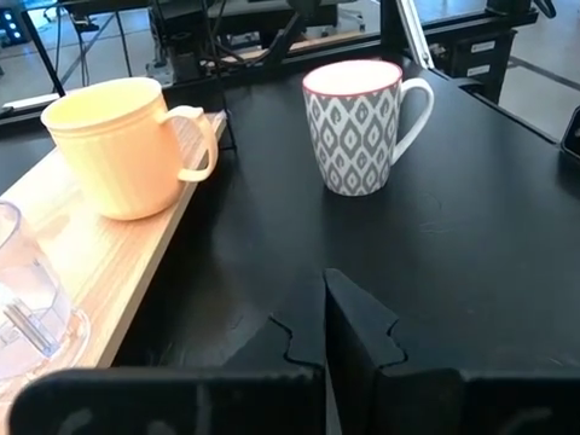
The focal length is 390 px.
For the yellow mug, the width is 9.7 cm.
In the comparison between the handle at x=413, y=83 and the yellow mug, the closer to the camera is the yellow mug.
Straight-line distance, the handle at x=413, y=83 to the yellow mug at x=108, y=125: 24.2 cm.
